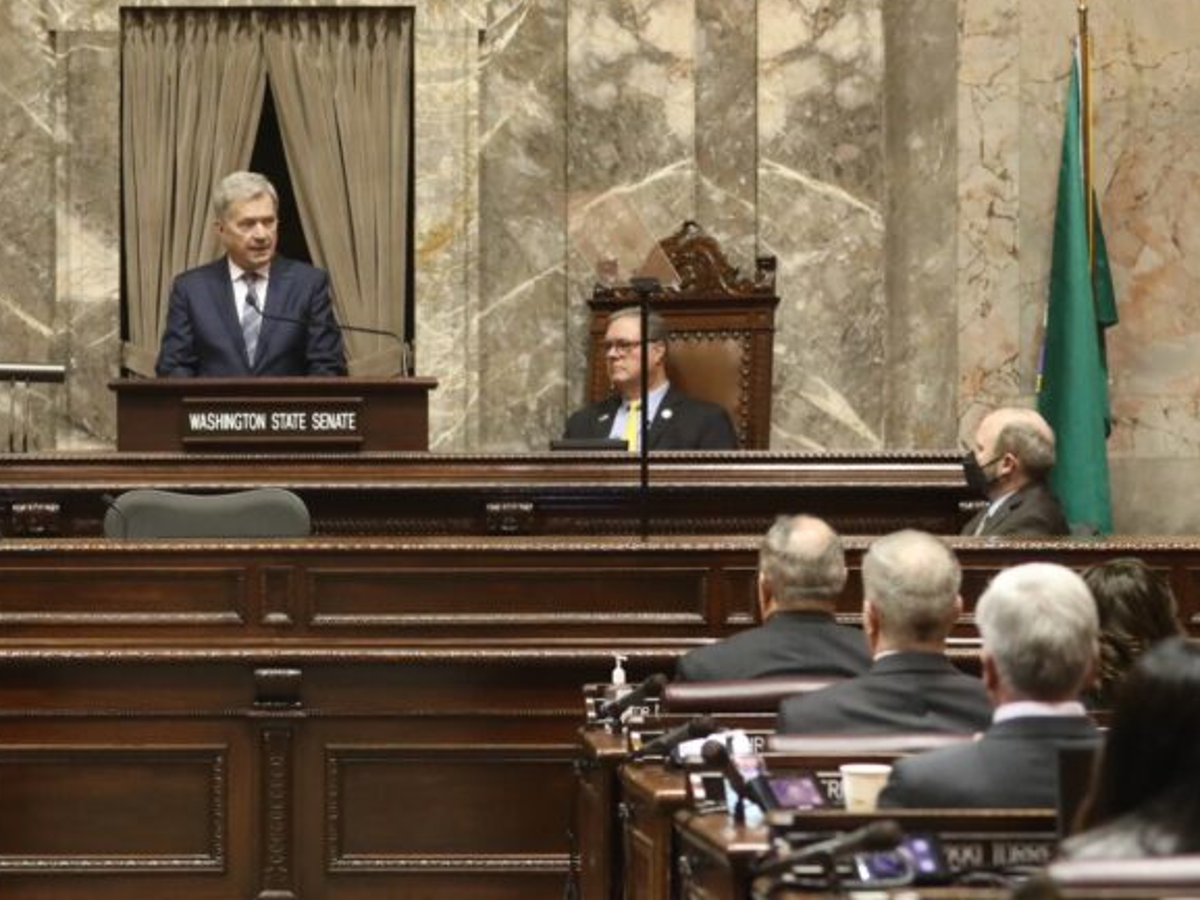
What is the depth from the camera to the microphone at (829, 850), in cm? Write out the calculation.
Edge pixels: (758, 867), (901, 830)
True size across the view ~ 22.9 cm
Size in the image = sqrt((901 - 758)**2 + (867 - 830)**2) = 148 px
Focal length ~ 5950 px
Distance = focal length * true size / size in the image = 5950 * 22.9 / 148 = 920.6 cm
